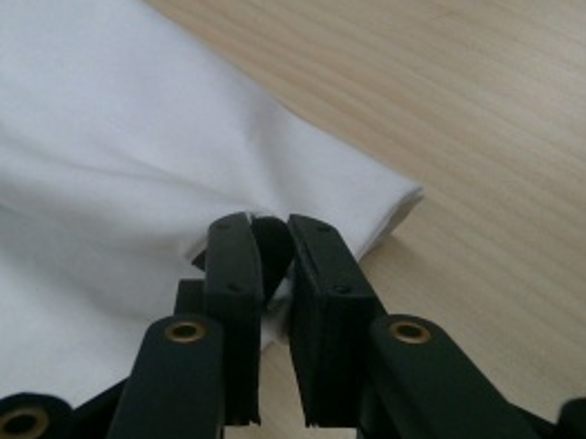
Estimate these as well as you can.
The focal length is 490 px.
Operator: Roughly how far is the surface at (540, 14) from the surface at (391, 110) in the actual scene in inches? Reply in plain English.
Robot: The segment joining the surface at (540, 14) and the surface at (391, 110) has a length of 4 inches.
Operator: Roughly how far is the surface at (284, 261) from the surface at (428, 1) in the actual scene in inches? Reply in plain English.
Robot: The segment joining the surface at (284, 261) and the surface at (428, 1) has a length of 9 inches.
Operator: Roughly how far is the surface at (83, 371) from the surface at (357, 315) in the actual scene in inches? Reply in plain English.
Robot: The segment joining the surface at (83, 371) and the surface at (357, 315) has a length of 5 inches.
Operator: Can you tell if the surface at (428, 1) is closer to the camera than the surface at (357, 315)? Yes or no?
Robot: No.
